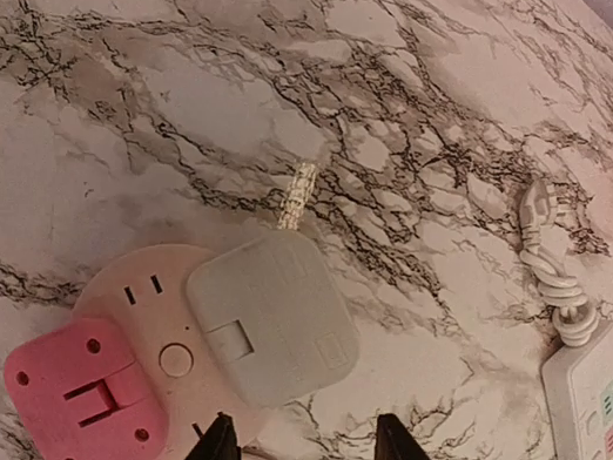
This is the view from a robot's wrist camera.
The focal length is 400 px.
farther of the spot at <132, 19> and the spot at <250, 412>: the spot at <132, 19>
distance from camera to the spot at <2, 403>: 153 mm
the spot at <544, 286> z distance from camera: 243 mm
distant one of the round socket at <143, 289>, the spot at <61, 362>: the round socket at <143, 289>
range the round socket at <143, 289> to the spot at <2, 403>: 112 mm
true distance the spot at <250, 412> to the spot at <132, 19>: 226 mm
